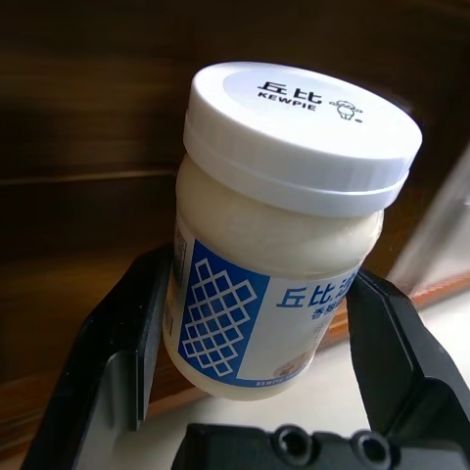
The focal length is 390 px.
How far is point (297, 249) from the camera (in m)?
0.076
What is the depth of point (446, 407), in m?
0.068
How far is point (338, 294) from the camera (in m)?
0.091
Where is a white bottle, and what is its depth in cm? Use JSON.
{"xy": [299, 157], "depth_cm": 6.5}
